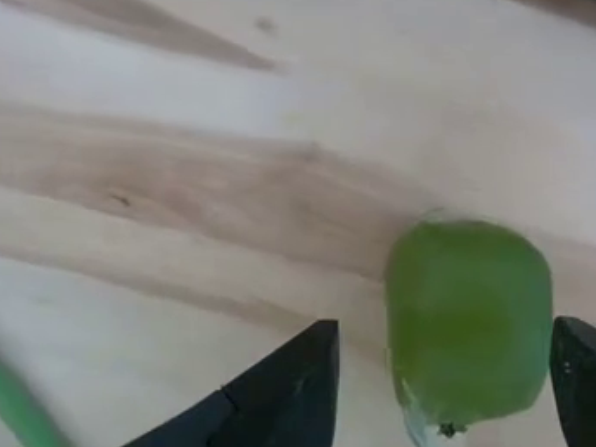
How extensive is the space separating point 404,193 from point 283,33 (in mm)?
55

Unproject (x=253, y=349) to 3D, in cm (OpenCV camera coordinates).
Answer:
(-1.2, 3.5, 15.9)

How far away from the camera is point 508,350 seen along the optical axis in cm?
13.4

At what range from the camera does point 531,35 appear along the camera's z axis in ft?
0.496

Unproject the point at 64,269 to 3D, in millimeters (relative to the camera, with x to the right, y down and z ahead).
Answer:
(-62, 13, 162)

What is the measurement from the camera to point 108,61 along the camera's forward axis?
0.160 m

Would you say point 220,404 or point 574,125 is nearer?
point 220,404

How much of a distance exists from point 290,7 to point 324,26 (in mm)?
11

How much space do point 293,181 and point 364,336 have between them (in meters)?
0.048

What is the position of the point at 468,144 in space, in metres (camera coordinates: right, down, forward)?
(0.048, -0.022, 0.153)

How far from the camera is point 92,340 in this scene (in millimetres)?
162

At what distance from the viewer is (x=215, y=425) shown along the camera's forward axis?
64 millimetres

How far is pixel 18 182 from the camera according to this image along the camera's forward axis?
163mm

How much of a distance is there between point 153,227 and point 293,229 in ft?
0.125

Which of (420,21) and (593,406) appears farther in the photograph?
(420,21)

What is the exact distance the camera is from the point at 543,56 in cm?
15.1

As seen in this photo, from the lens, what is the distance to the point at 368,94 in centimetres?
15.5

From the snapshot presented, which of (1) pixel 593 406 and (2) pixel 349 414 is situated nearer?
(1) pixel 593 406

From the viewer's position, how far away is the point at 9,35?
0.162 m

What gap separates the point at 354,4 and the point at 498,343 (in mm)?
99
